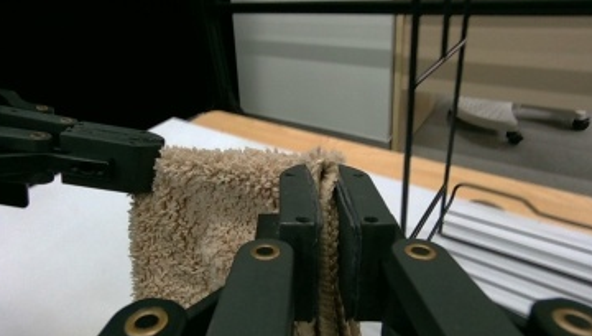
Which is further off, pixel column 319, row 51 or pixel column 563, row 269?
pixel column 319, row 51
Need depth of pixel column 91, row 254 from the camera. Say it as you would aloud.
thirty-nine centimetres
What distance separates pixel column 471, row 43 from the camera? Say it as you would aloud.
one hundred twenty-eight centimetres
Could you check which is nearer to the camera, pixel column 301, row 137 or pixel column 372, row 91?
pixel column 301, row 137
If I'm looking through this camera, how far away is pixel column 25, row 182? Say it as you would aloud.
fifteen centimetres
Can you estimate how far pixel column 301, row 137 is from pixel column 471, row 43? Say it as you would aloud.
ninety-nine centimetres
